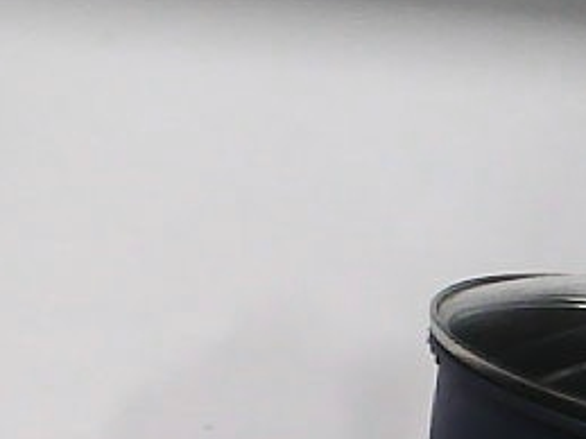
Which one's further back, the spot at (417, 28) or the spot at (489, 338)?
the spot at (417, 28)

what is distance of the spot at (114, 299) to the camera
~0.566 meters

I need the actual distance from the spot at (417, 28) to the spot at (75, 270), not the on-screen one.
~0.216 meters

In this picture, how far from the camera is the spot at (75, 270)?
~0.556 meters

Is the spot at (553, 193) less than 2 meters away from where the picture was taken?
yes

I need to know if the spot at (462, 254) is closer than 1.5 meters to the camera.
yes

Calculate the distance from the spot at (406, 415) to the spot at (489, 338).
~0.287 meters

